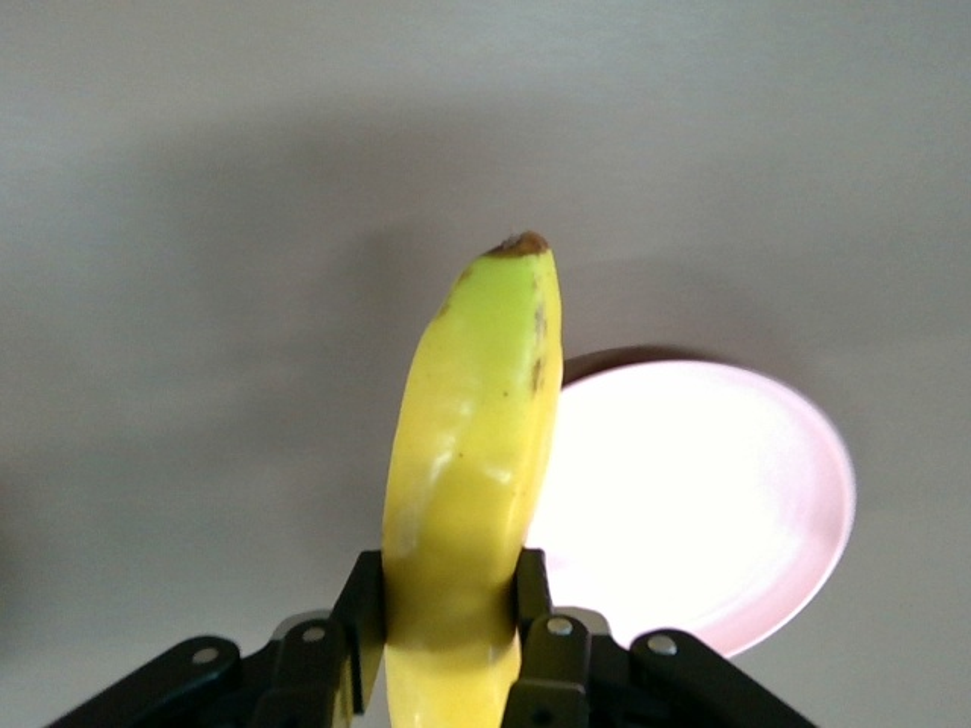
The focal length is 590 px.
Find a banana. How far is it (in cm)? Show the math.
Pixel: (474, 439)
Edge pixels: (388, 469), (537, 490)
Span in the image = √((537 - 388)² + (490 - 469)²) = 150 px
Real span ≈ 3.4 cm
Distance = focal length × real span / span in the image = 590 × 3.4 / 150 = 13.4 cm
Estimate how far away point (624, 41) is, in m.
0.22
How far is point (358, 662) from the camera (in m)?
0.12
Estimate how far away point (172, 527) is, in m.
0.31
